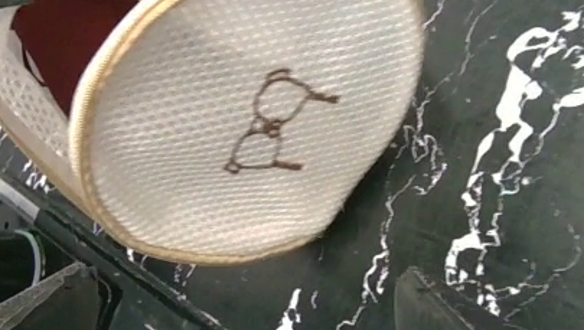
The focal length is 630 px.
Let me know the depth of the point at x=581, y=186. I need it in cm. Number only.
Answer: 27.9
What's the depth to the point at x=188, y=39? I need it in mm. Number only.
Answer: 214
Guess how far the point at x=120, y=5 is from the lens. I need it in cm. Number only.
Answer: 22.3
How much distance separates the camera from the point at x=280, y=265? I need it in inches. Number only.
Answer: 14.0
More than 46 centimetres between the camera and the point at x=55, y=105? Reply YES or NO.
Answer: NO
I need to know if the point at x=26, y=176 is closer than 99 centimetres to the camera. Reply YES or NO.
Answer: YES
